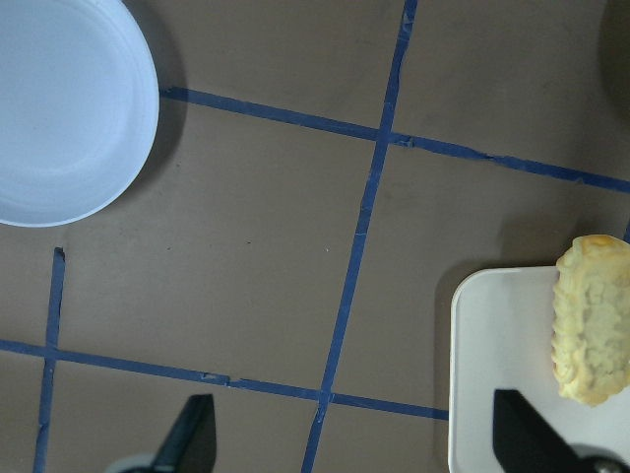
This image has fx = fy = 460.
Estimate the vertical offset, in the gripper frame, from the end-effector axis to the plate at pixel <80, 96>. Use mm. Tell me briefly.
It's 146mm up.
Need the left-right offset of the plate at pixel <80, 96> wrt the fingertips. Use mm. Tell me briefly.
Close to 200mm left.
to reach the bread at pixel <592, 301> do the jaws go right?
yes
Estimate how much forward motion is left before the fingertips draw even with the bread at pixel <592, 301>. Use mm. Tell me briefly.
About 202mm, forward only.
